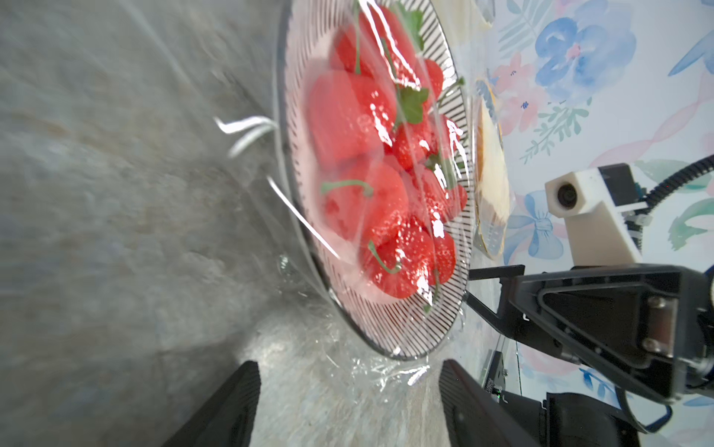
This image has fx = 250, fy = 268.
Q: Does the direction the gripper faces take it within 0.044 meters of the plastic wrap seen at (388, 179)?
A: No.
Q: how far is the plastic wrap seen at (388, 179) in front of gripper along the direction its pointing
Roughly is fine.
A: Around 0.05 meters to go.
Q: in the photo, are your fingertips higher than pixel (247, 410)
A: Yes.
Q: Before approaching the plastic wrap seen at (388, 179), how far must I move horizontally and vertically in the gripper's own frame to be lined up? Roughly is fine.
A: You'd move 0.02 meters right and 0.06 meters up.
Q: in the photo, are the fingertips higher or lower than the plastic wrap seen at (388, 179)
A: The fingertips are lower in the photo.
